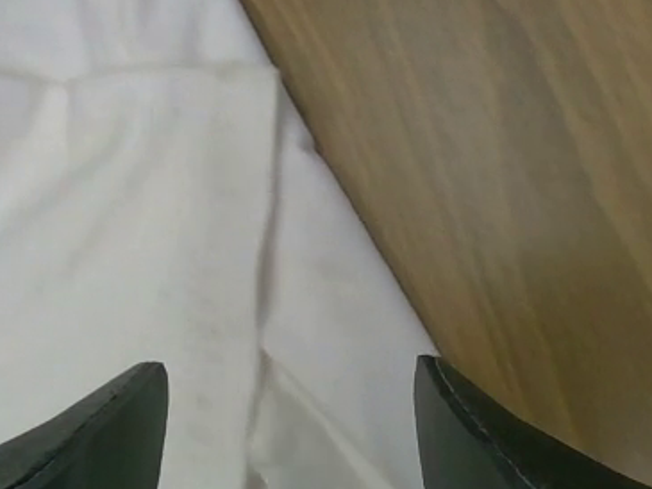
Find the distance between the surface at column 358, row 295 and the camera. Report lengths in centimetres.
20.7 centimetres.
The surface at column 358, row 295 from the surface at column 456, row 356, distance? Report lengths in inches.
1.4 inches.
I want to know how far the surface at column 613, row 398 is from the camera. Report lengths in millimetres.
196 millimetres.
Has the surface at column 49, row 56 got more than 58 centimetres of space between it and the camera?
No.
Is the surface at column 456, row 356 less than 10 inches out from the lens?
Yes.
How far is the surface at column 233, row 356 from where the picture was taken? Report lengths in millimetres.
213 millimetres.
